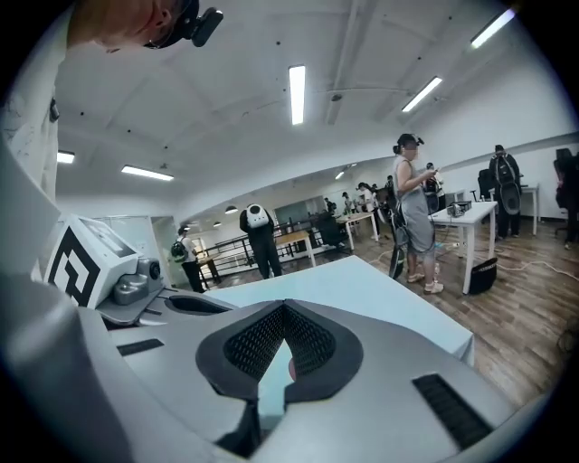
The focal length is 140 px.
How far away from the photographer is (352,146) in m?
3.04

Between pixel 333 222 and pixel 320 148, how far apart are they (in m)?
1.87

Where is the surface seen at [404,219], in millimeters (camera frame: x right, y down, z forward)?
(1108, -120, 1075)

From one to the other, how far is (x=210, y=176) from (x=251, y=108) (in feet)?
6.43

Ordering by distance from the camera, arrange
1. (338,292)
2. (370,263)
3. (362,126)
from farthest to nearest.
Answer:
(362,126)
(370,263)
(338,292)

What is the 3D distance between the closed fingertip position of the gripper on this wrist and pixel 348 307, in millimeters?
455

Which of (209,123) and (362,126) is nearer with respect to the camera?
(209,123)

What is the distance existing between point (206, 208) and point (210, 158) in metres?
1.33

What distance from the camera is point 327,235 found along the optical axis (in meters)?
2.85

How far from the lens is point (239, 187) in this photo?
127.91 inches

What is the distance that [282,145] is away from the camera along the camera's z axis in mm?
3013

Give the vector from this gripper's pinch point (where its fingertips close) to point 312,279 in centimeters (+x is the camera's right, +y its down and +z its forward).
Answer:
(13.9, 21.6, 62.7)

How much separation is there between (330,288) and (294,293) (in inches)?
7.09

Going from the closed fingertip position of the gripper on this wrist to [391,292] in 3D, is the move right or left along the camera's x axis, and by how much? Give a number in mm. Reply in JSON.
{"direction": "right", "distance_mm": 392}

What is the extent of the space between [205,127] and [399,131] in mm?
5229

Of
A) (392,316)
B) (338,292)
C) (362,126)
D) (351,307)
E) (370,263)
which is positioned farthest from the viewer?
(362,126)

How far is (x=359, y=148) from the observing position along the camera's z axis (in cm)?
304.8

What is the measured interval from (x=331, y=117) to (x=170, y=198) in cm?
488.0

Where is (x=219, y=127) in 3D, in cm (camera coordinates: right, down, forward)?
(-150.2, -226.6, 233.3)

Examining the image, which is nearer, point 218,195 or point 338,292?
point 338,292

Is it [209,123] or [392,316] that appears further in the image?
[209,123]

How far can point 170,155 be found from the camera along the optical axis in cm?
246.6

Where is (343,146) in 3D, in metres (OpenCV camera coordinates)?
(1.394, -2.182, 3.041)

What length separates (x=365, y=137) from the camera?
2.98 m

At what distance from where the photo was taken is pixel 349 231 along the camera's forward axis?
2.79 metres

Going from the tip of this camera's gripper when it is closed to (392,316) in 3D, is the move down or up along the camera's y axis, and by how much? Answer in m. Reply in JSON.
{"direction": "down", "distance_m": 0.204}

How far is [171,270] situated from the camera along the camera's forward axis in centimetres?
327.9
